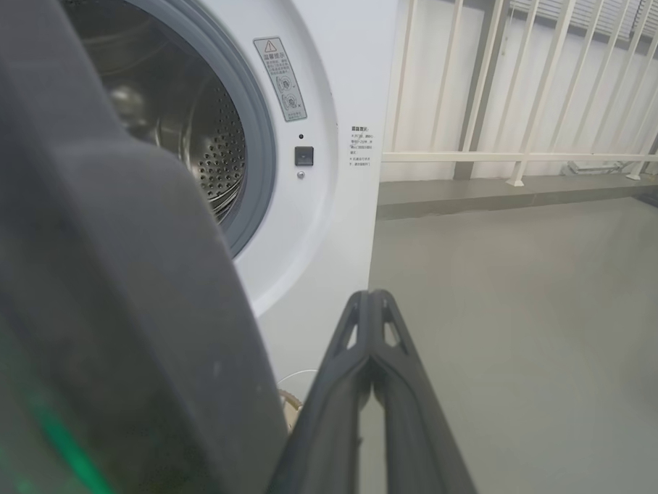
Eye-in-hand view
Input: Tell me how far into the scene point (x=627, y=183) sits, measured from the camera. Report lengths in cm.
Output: 154.3 cm
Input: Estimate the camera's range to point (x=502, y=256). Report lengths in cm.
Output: 116.0 cm
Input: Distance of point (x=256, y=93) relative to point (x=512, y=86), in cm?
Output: 128.6 cm
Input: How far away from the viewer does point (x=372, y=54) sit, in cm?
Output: 35.3 cm
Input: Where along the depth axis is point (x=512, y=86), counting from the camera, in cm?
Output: 126.8 cm
